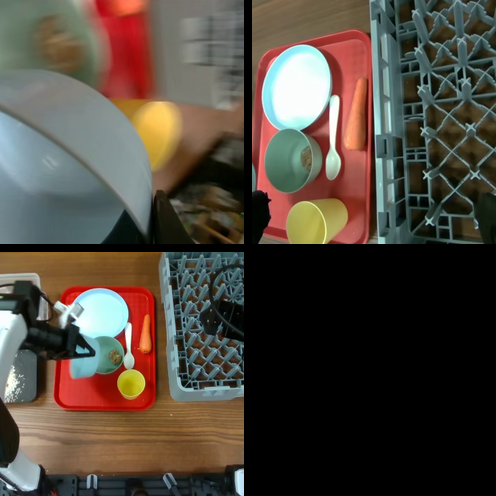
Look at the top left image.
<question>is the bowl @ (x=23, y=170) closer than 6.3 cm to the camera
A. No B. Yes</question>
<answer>A.</answer>
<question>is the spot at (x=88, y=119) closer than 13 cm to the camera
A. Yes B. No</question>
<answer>A.</answer>
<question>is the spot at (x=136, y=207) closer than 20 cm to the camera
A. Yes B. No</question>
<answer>A.</answer>
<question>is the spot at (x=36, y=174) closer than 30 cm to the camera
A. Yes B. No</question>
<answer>A.</answer>
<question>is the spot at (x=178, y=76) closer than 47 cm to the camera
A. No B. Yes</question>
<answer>B.</answer>
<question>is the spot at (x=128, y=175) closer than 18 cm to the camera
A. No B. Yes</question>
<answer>B.</answer>
